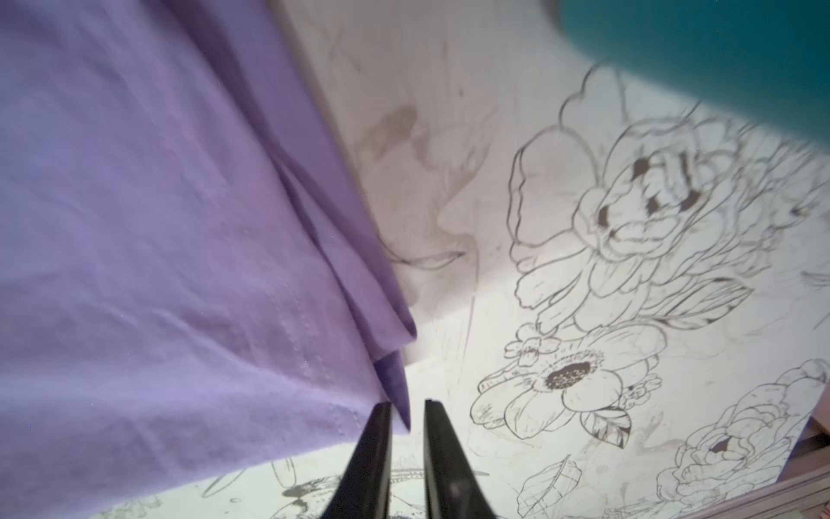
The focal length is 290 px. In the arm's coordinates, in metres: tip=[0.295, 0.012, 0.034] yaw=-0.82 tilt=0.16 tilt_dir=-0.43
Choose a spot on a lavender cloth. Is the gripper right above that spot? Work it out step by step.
Lavender cloth: pixel (205, 321)
Going straight down, the gripper lands at: (401, 361)
Error right in the picture ≈ -0.059 m
Error up in the picture ≈ 0.033 m
Picture right, in the arm's axes = (cos(yaw), sin(yaw)) = (cos(-0.82), sin(-0.82)) = (0.682, -0.731)
Picture up, in the arm's axes = (-sin(yaw), cos(yaw)) = (0.731, 0.682)
Move = error right × picture right + error up × picture up = -0.059 × (0.682, -0.731) + 0.033 × (0.731, 0.682) = (-0.016, 0.066) m
Target = tip + move = (0.295, 0.012) + (-0.016, 0.066) = (0.279, 0.078) m
Distance to move = √((-0.016)² + 0.066²) = 0.068 m
Lined up (within 0.02 m)? 0.068 ≥ 0.02, so no
